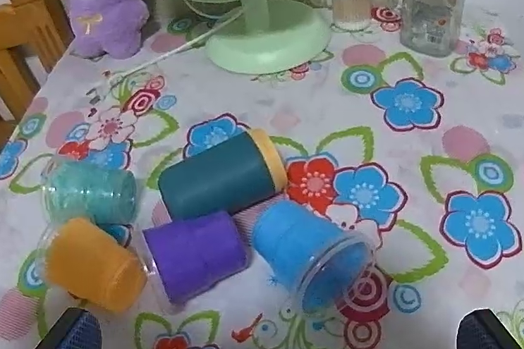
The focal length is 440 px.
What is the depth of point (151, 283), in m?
0.379
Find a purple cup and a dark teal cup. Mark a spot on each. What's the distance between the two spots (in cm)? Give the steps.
Purple cup: at (197, 254), depth ≈ 32.9 cm
Dark teal cup: at (221, 180), depth ≈ 38.2 cm
Gap in the image plane ≈ 6.0 cm
Depth gap = 38.2 − 32.9 = 5.3 cm
Distance = √(gap in the image plane² + depth gap²) = √(6.0² + 5.3²) = 8.0 cm
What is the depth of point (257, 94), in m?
0.522
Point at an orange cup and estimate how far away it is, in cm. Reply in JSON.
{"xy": [94, 265], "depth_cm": 33.2}
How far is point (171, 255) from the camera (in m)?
0.320
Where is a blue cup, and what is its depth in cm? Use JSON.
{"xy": [309, 254], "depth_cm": 30.3}
